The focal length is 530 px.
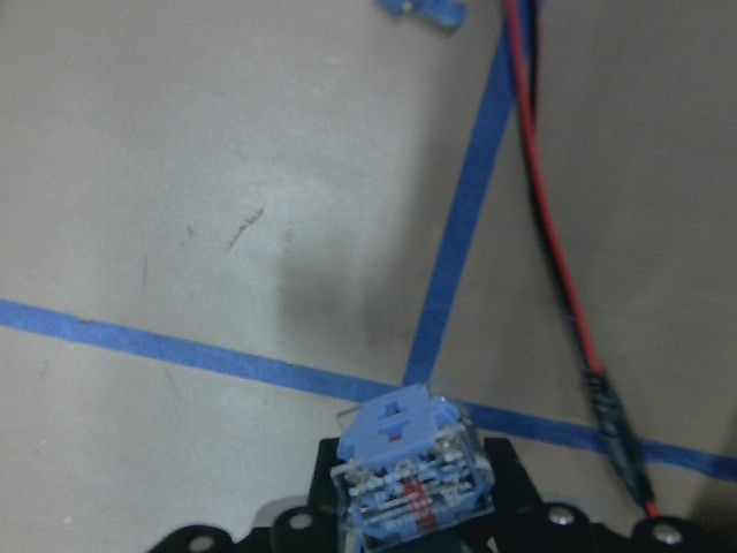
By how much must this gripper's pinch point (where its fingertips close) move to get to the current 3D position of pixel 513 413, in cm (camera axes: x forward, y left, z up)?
(3.9, -4.0, 0.7)

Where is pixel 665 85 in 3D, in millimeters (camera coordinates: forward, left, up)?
(166, -92, 60)

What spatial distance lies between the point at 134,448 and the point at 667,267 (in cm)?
20.4

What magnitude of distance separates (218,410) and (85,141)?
103mm

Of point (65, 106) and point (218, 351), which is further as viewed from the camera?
point (218, 351)

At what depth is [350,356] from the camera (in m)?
0.192

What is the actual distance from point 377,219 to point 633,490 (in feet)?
0.465

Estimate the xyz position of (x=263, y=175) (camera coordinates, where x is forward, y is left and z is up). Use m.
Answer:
(0.174, 0.035, 0.033)

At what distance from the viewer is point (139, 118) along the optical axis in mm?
168

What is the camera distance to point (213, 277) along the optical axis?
0.601ft

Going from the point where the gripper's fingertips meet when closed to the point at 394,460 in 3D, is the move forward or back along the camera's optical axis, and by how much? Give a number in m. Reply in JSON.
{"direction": "back", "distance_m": 0.035}

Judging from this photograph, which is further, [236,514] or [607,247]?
[236,514]

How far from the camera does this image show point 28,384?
19.4 cm

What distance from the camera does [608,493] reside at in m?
0.210

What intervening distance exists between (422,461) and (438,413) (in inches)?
0.57

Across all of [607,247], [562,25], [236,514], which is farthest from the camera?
[236,514]

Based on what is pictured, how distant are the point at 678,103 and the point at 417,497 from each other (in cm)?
14.4

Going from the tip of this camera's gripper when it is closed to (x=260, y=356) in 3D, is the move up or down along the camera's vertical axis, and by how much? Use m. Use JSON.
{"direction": "up", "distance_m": 0.029}

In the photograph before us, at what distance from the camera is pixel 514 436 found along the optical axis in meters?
0.202

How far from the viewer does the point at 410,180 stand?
6.87 inches

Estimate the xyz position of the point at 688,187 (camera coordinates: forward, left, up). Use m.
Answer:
(0.176, -0.104, 0.030)

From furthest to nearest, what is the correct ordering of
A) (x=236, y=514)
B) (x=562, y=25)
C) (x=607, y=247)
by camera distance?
1. (x=236, y=514)
2. (x=607, y=247)
3. (x=562, y=25)

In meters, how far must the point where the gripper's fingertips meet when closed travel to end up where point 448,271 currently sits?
0.066

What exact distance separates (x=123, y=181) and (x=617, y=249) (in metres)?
0.166

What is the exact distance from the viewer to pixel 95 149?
0.171m

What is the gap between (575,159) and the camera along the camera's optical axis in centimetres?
17.3
